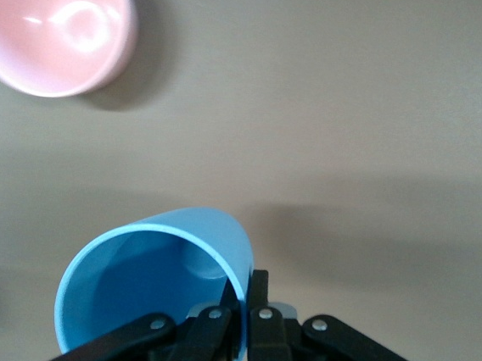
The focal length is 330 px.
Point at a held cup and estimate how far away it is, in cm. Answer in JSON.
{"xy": [155, 281], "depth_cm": 18.5}
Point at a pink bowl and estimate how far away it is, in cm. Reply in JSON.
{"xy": [58, 26], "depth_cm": 29.7}
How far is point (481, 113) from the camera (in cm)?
30.3
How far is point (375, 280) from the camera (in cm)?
33.2
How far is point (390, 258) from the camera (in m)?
0.328
